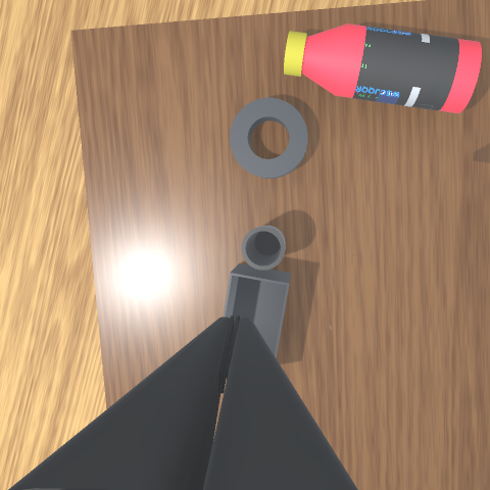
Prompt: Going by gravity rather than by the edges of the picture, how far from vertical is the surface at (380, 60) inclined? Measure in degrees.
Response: 82 deg

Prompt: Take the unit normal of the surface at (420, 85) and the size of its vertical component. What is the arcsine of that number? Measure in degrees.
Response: 53 deg

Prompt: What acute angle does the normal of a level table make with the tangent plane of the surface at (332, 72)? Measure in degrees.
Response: 44 deg

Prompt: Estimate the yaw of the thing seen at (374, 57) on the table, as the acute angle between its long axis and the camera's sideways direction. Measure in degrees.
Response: 9 deg

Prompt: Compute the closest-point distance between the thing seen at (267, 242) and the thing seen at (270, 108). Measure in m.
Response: 0.037 meters

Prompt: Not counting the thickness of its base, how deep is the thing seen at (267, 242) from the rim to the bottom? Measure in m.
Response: 0.044 meters

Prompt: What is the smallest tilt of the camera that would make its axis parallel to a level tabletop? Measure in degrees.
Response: 80 deg

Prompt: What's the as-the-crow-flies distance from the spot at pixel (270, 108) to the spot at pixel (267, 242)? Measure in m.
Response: 0.105 meters

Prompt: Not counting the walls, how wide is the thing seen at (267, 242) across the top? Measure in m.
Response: 0.026 meters

